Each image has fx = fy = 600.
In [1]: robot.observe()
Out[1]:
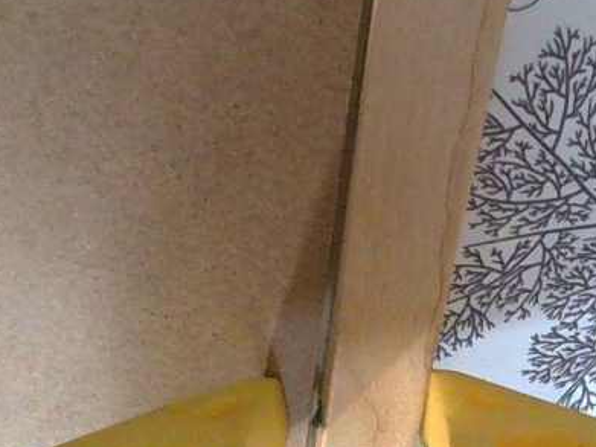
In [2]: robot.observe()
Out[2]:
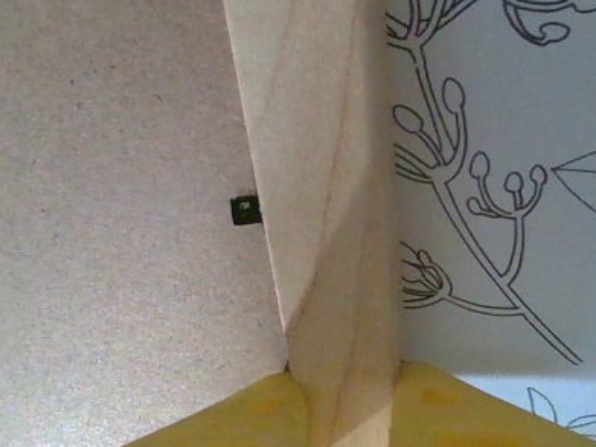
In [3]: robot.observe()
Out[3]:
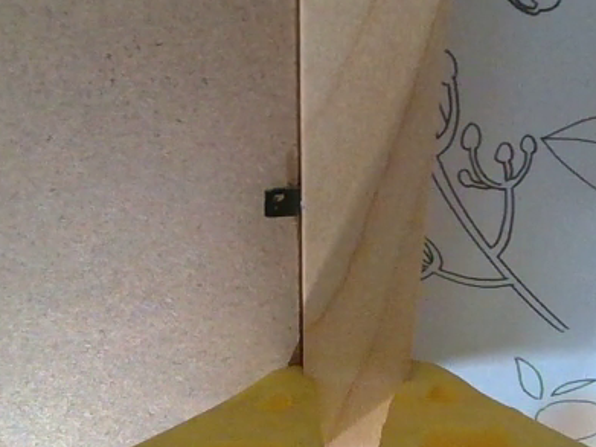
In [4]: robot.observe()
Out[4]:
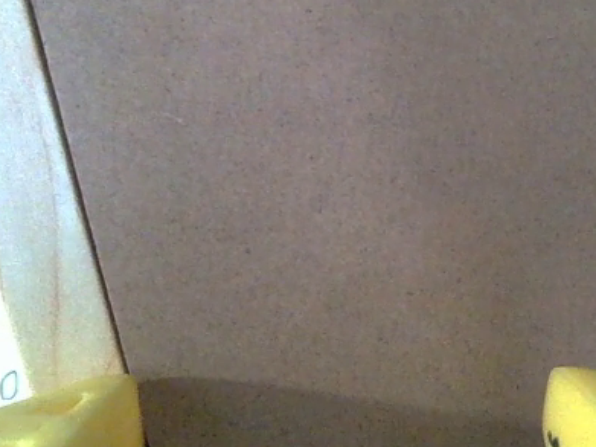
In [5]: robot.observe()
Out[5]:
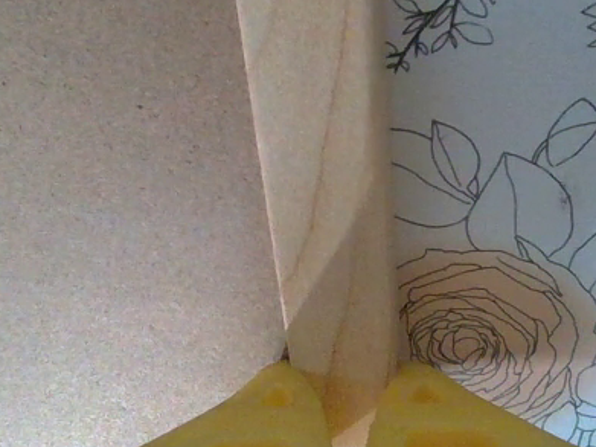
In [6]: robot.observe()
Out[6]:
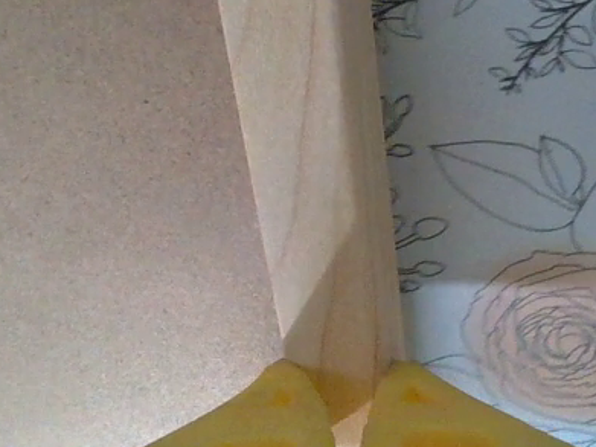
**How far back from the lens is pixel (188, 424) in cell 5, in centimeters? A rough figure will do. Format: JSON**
{"value_cm": 8}

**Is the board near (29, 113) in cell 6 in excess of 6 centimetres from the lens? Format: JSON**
{"value": true}

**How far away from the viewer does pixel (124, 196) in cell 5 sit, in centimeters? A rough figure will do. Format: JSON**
{"value_cm": 10}

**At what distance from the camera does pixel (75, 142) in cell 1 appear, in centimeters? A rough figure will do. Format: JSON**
{"value_cm": 9}

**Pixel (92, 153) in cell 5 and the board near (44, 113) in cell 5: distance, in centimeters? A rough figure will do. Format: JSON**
{"value_cm": 1}

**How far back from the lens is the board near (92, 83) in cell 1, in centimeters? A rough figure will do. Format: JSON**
{"value_cm": 8}

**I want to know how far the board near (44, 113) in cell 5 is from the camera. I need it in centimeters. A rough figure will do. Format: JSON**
{"value_cm": 9}

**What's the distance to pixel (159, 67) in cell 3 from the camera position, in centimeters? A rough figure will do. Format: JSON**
{"value_cm": 8}

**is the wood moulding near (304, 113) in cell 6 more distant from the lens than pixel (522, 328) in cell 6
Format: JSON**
{"value": false}

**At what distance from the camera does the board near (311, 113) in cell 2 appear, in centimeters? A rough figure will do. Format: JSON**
{"value_cm": 8}

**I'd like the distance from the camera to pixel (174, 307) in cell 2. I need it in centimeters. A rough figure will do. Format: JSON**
{"value_cm": 11}

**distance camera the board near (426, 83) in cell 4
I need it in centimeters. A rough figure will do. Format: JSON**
{"value_cm": 10}

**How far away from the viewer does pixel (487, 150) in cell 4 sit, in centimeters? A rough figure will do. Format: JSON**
{"value_cm": 11}

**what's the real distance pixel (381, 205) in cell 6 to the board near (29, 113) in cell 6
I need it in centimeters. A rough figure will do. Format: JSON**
{"value_cm": 7}

